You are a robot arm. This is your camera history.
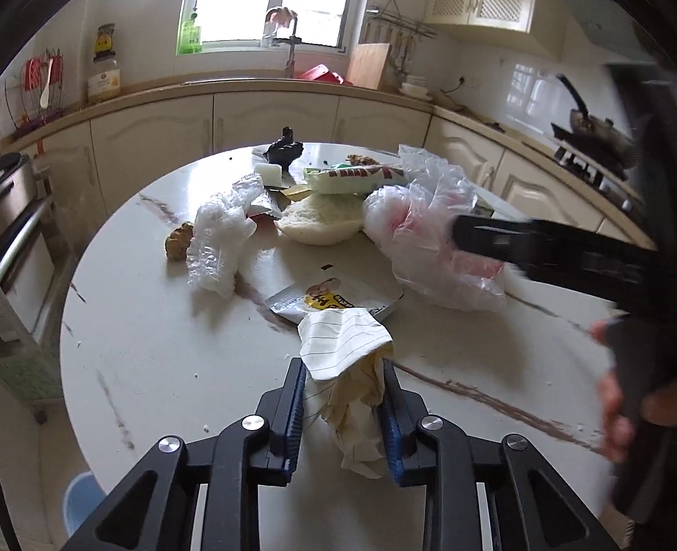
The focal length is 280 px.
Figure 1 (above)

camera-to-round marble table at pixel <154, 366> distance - 15.8 centimeters
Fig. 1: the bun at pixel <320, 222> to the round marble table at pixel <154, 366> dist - 17.1 centimeters
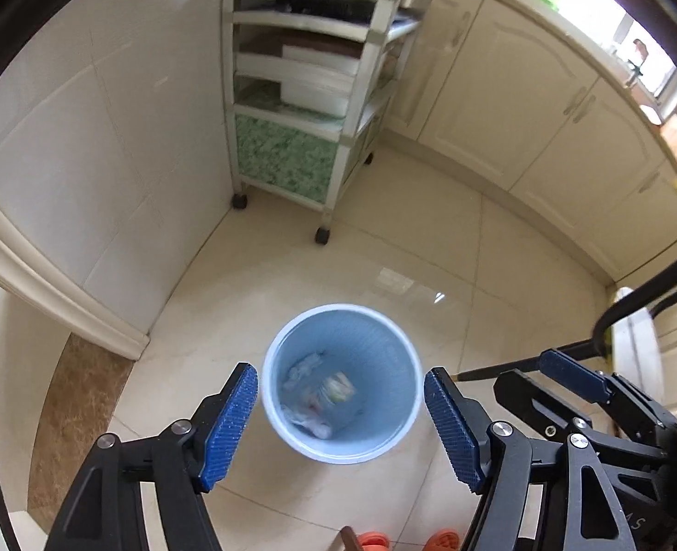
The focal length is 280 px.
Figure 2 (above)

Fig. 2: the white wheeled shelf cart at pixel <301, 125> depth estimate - 62.2 centimeters
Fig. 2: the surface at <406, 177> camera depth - 111.7 centimeters
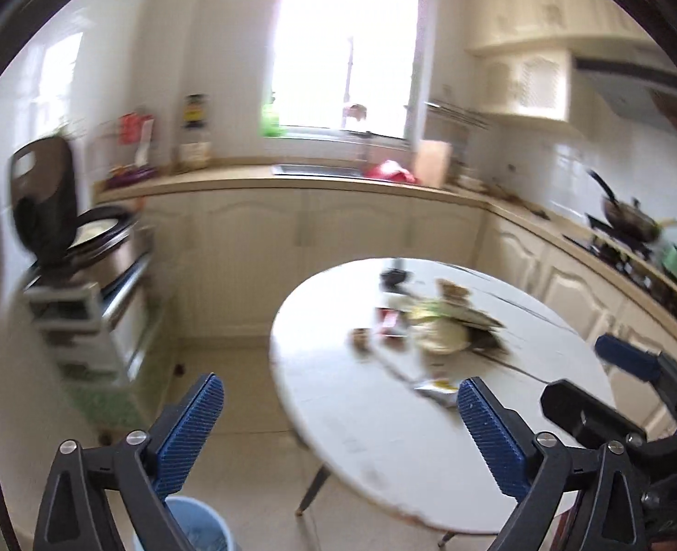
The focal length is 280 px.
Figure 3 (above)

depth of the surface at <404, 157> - 163.1 centimeters
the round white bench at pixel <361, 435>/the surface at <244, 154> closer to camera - the round white bench at pixel <361, 435>
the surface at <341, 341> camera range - 38.1 centimeters
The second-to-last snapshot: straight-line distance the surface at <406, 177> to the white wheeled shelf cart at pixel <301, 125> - 61.1 centimeters
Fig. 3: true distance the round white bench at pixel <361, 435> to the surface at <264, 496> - 76.2 centimeters
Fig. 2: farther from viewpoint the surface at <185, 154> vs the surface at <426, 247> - the surface at <426, 247>
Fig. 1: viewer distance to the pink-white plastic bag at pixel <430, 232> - 18.8 centimeters
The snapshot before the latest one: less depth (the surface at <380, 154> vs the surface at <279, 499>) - the surface at <279, 499>
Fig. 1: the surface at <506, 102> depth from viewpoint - 127.2 centimeters
